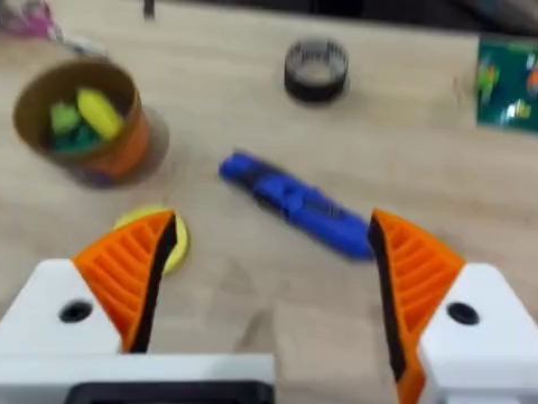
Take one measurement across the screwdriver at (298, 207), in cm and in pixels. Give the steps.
Physical span ~ 5.0 cm
Edge pixels: (289, 223), (312, 186)
Apparent span = sqrt((312 - 289)**2 + (223 - 186)**2) = 44 px
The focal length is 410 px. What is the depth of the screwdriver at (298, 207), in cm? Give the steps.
Depth = focal length * physical span / apparent span = 410 * 5.0 / 44 = 46.6 cm
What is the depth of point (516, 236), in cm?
47.1
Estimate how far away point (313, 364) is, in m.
0.419
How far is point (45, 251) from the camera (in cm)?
48.1
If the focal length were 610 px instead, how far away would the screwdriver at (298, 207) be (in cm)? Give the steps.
Depth = focal length * physical span / apparent span = 610 * 5.0 / 44 = 69.3 cm
